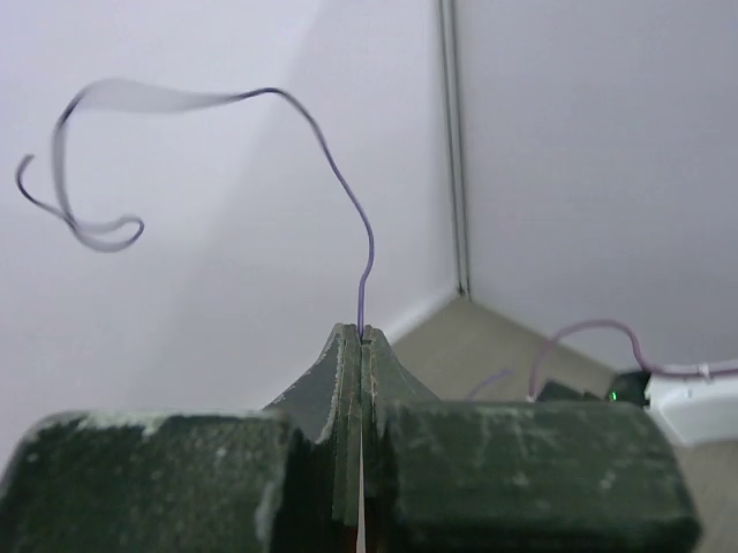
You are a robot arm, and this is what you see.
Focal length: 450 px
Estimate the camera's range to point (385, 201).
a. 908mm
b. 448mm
a
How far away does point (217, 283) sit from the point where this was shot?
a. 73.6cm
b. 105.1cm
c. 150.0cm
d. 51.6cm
a
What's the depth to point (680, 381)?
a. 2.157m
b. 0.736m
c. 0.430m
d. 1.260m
c
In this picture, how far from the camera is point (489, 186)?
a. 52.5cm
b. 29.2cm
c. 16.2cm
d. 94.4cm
d
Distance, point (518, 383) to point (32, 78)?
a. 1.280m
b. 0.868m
b
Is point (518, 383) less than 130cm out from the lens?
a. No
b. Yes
b
